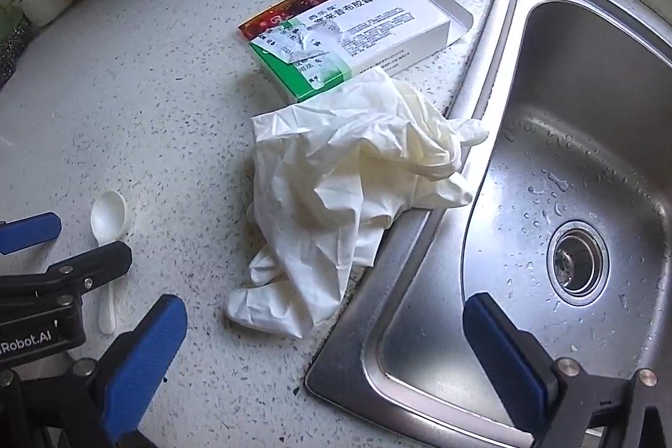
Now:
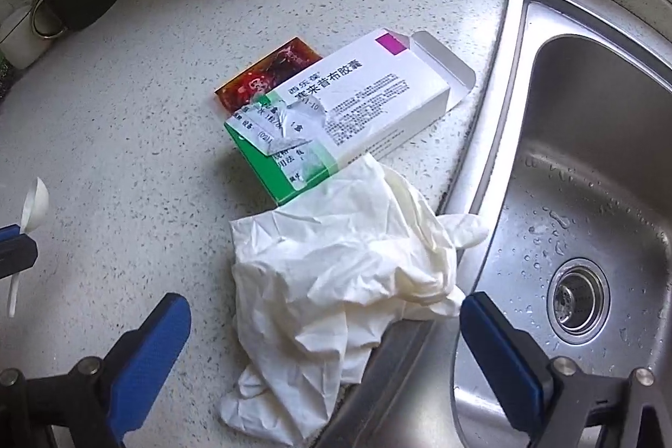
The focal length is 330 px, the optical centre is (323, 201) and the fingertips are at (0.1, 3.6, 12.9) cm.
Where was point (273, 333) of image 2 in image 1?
[290, 201]
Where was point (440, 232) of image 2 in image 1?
[444, 124]
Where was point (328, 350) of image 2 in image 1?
[345, 210]
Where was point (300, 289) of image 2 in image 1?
[322, 140]
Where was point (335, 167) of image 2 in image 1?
[349, 73]
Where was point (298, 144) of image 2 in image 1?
[316, 54]
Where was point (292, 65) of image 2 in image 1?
[310, 6]
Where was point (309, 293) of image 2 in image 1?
[330, 141]
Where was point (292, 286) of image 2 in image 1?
[314, 141]
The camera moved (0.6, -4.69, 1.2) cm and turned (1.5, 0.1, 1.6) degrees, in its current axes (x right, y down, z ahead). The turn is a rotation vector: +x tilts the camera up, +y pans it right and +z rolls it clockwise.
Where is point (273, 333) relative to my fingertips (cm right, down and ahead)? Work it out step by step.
Match in image 1: (290, 201)
Lens distortion: small
Without the rotation = (290, 201) rotated by (-1.5, -0.1, -1.6) degrees = (290, 211)
Parallax in y = 211 − 333 = -122 px
Pixels from centre = 211 − 201 = 10 px
Depth = (focal length × move down − pixels from centre × move ahead) ÷ parallax = (330 × (-4.69) − 10 × 1.2) ÷ (-122) = (-1547.7 − 12) ÷ (-122) = -1559.7 ÷ (-122) = 12.8 cm
Right of the camera ≈ -2.1 cm
Down from the camera ≈ 5.5 cm
Offset = (right, down, depth) − fingertips = (-2.1, 5.5, 12.8) − (0.1, 3.6, 12.9) = (-2.2, 1.9, -0.1) cm
Between the fingers? maybe
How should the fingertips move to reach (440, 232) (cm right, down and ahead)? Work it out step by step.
Match in image 1: (444, 124)
Lens distortion: too large to triangulate
Depth by eye ≈ 13.5 cm
Right of the camera ≈ 5.0 cm
Down from the camera ≈ 1.4 cm
Offset = (right, down, depth) − fingertips = (5.0, 1.4, 13.5) − (0.1, 3.6, 12.9) = (4.9, -2.2, 0.6) cm
Between the fingers? no
